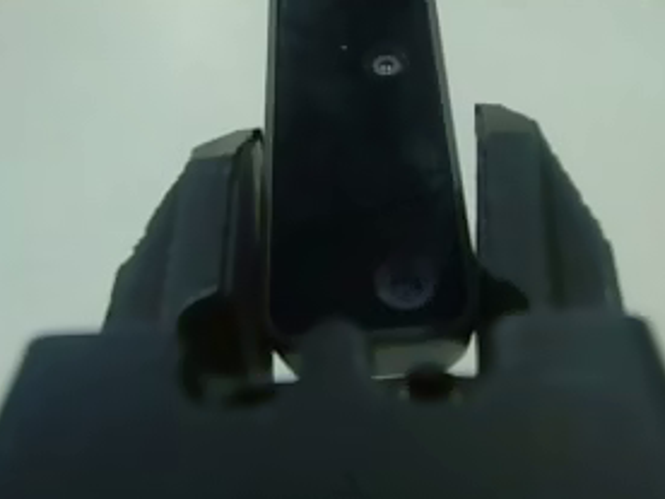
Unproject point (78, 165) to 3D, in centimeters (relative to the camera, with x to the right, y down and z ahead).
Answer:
(-11.1, -3.7, 31.4)

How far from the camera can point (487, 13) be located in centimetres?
41.8

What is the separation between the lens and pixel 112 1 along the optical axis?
430 millimetres

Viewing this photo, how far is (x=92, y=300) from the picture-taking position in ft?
0.847

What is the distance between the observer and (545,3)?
0.429m

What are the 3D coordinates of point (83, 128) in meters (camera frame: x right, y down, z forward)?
(-0.116, -0.056, 0.333)

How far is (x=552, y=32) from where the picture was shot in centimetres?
40.1

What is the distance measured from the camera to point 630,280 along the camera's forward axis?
262 millimetres

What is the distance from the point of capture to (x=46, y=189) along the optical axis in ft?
0.993

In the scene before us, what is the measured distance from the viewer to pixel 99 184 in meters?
0.304

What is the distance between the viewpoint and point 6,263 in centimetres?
27.1

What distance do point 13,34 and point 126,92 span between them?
100 mm

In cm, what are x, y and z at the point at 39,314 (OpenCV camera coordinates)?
(-10.0, 2.2, 25.4)
